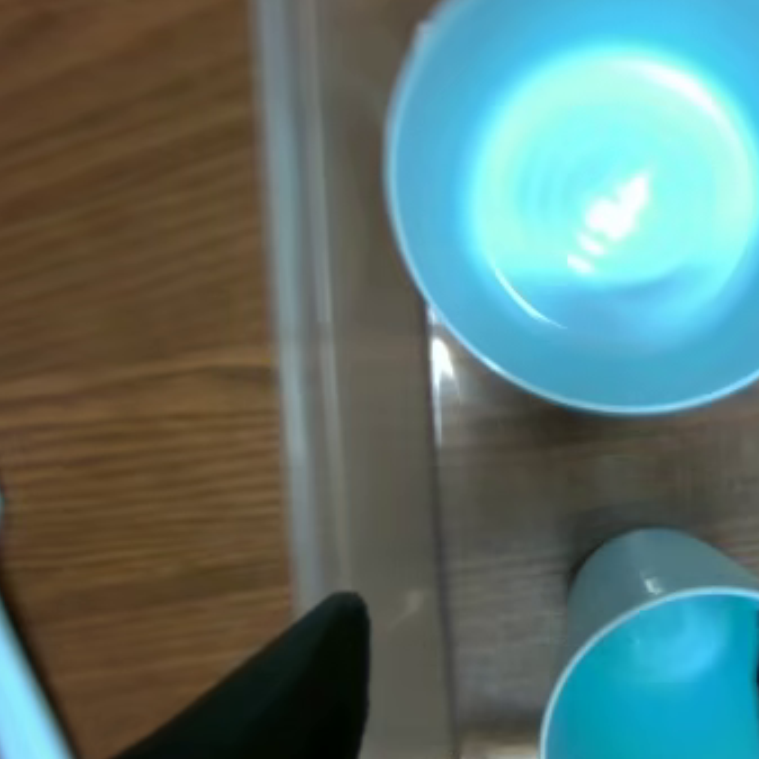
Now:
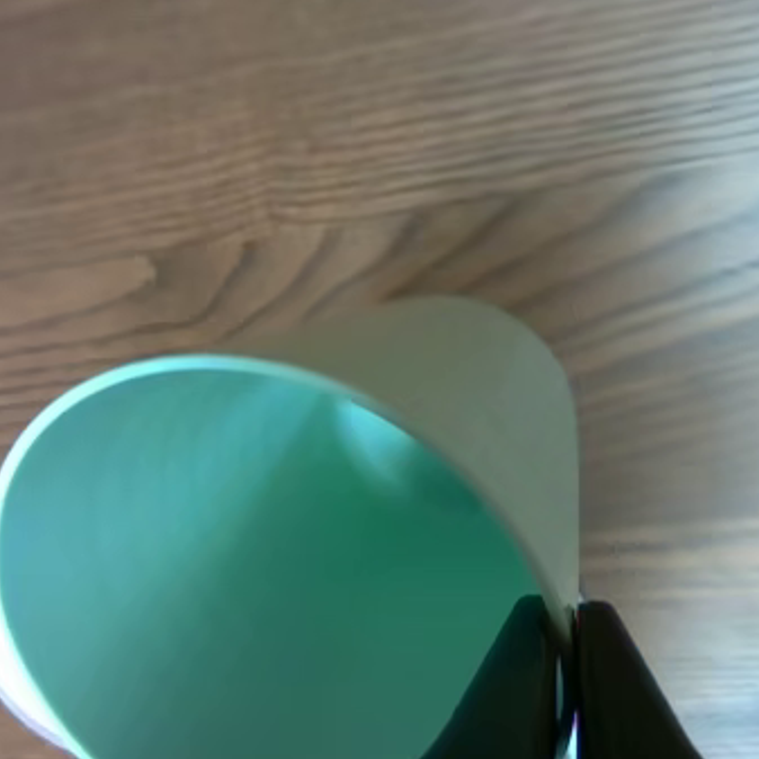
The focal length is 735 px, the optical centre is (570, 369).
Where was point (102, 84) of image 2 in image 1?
out of view
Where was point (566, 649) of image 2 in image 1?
on the gripper
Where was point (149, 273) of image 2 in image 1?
out of view
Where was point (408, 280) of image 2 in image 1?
out of view
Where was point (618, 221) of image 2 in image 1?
[3, 60]
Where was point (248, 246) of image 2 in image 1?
out of view
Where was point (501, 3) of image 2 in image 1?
out of view
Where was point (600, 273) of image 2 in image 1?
out of view
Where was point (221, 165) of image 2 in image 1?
out of view
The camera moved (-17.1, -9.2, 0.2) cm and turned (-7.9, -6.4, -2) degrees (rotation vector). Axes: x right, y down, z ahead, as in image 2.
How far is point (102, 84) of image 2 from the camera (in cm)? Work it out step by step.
In image 1: out of view, so can't triangulate
Depth by eye ≈ 24.6 cm
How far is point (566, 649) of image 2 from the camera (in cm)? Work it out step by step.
In image 1: it moves with the camera, so can't triangulate
Depth by eye ≈ 8.3 cm
